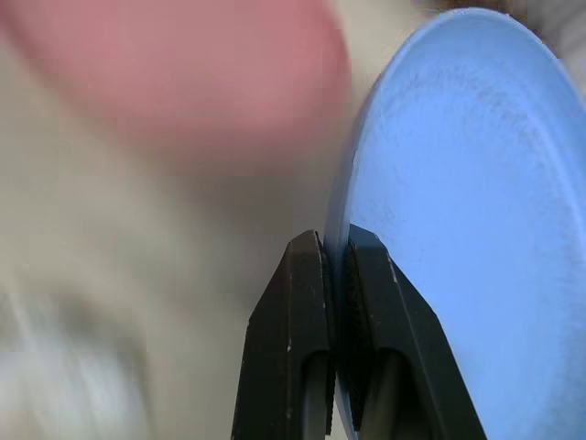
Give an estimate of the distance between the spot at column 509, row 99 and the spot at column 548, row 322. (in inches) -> 4.4in
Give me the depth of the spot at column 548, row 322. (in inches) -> 7.0in
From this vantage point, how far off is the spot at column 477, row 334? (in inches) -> 5.8in
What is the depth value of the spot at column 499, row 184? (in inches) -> 6.7in
